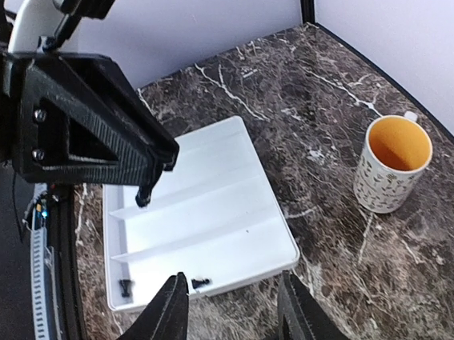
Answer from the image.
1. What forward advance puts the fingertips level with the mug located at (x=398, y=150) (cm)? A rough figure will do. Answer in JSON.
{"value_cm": 24}
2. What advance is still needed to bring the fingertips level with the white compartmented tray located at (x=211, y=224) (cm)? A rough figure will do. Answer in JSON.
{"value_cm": 25}
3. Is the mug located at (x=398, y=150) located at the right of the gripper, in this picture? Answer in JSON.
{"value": true}
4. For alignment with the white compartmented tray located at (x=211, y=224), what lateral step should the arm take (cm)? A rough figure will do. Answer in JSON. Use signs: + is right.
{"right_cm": -3}
